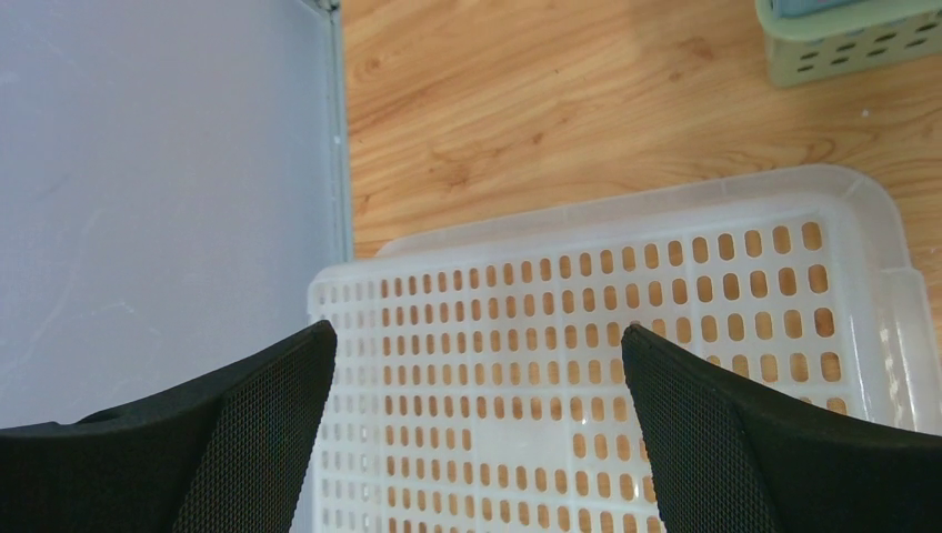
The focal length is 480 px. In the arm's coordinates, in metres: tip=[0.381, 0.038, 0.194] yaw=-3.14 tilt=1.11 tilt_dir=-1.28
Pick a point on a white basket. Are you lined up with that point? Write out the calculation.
White basket: at (469, 354)
Going straight down, the gripper lands at: (573, 338)
Gap right in the image ≈ -0.057 m
Gap up in the image ≈ -0.009 m
Image right, in the arm's axes = (cos(yaw), sin(yaw)) = (cos(-3.14), sin(-3.14)) = (-1.000, -0.002)
Image up, in the arm's axes = (-sin(yaw), cos(yaw)) = (0.002, -1.000)
Move = gap right · image right + gap up · image up = -0.057 · (-1.000, -0.002) + (-0.009) · (0.002, -1.000) = (0.057, 0.009) m
Goal = tip + move = (0.381, 0.038) + (0.057, 0.009) = (0.438, 0.047) m
Length of the move = √(0.057² + 0.009²) = 0.058 m
Lined up (within 0.02 m)? 0.058 ≥ 0.02, so no
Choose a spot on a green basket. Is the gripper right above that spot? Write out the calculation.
Green basket: at (861, 36)
Going straight down, the gripper lands at: (573, 338)
Gap right in the image ≈ 0.124 m
Gap up in the image ≈ 0.132 m
Image right, in the arm's axes = (cos(yaw), sin(yaw)) = (cos(-3.14), sin(-3.14)) = (-1.000, -0.002)
Image up, in the arm's axes = (-sin(yaw), cos(yaw)) = (0.002, -1.000)
Move = gap right · image right + gap up · image up = 0.124 · (-1.000, -0.002) + 0.132 · (0.002, -1.000) = (-0.124, -0.132) m
Goal = tip + move = (0.381, 0.038) + (-0.124, -0.132) = (0.257, -0.094) m
Length of the move = √((-0.124)² + (-0.132)²) = 0.181 m
Lined up (within 0.02 m)? 0.181 ≥ 0.02, so no
